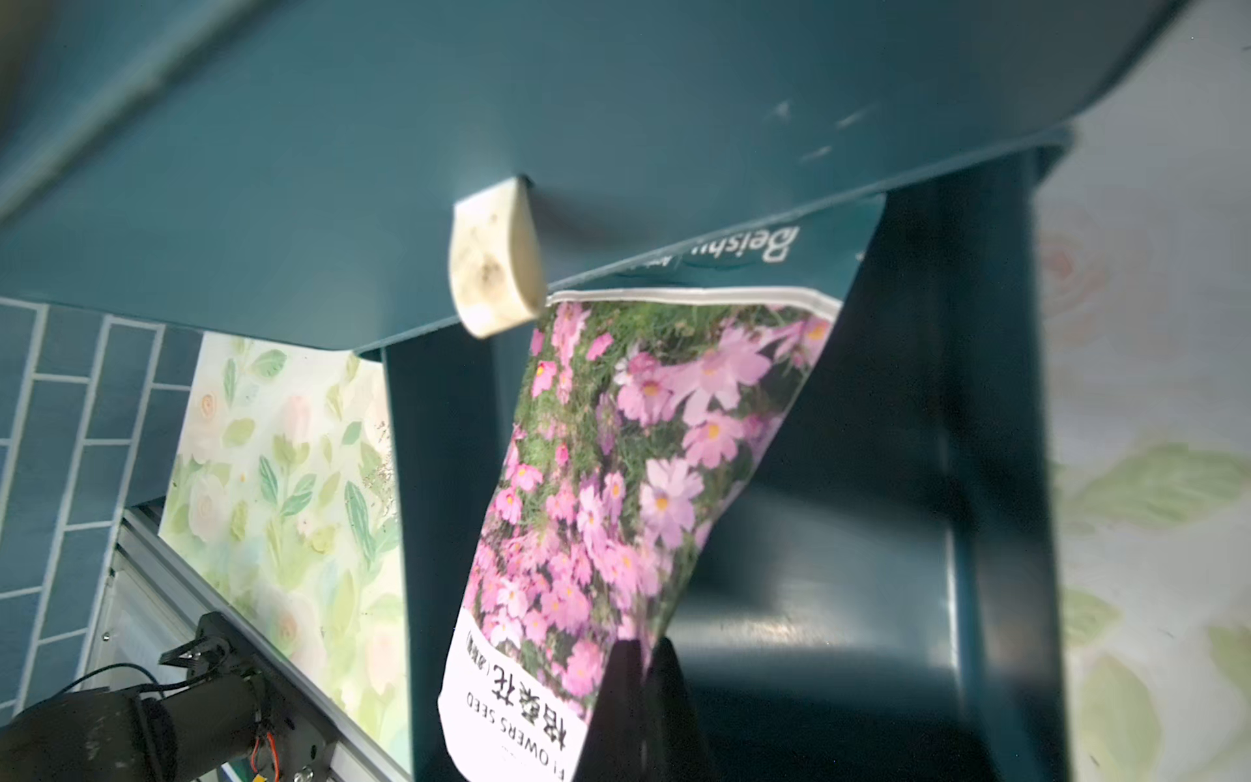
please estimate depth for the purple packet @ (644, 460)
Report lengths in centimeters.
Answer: Estimated at 9.6 cm.
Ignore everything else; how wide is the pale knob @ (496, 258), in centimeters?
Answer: 1.5 cm, roughly.
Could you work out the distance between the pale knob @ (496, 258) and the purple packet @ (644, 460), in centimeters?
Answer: approx 4.9 cm
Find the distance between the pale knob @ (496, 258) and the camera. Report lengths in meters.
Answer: It's 0.066 m away.
